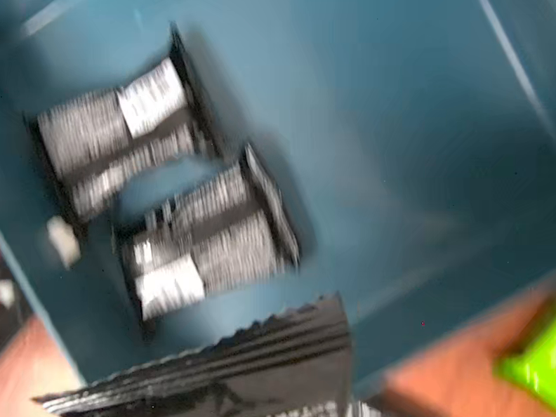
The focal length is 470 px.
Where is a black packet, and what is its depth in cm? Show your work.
Location: (218, 239)
Opposite edges: (122, 263), (283, 201)
Span in pixels = sqrt((283 - 122)**2 + (263 - 201)**2) = 173 px
Real span ~ 7.0 cm
Distance = focal length * real span / span in pixels = 470 * 7.0 / 173 = 19.0 cm
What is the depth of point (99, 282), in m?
0.20
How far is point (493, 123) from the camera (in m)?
0.20
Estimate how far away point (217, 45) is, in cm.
20.5
